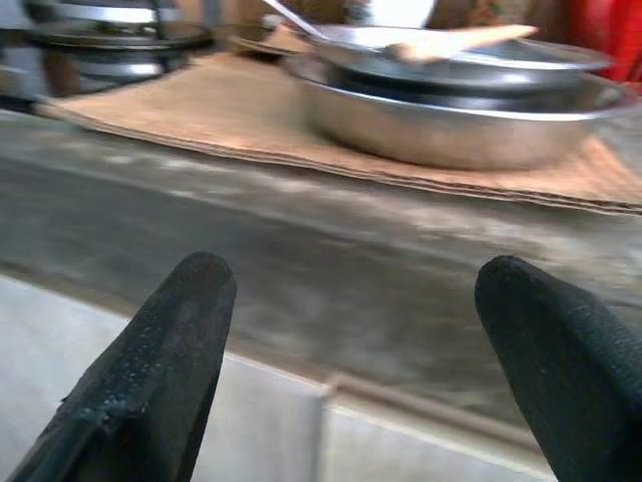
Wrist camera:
- Please tell me the depth of the point at column 38, row 381 as seen from the camera.
- Around 0.289 metres.
- Along the viewing direction, how far away is the steel bowls at column 451, row 95?
- Around 0.157 metres.
- Based on this photo, what's the distance between the point at column 442, row 448 and the steel bowls at column 451, row 95?
- Around 0.161 metres.
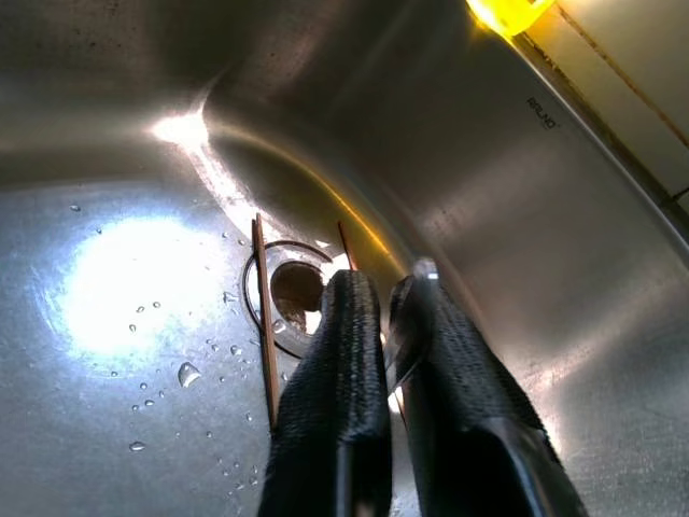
- Please tell me the depth of the point at column 159, row 317 as seen from the camera.
- Around 0.267 metres.
- Along the viewing direction, how far away is the point at column 604, row 364?
- Around 0.294 metres.
- Based on this photo, what's the distance between the point at column 159, row 317 and the drain at column 293, row 290?
- Around 0.105 metres.
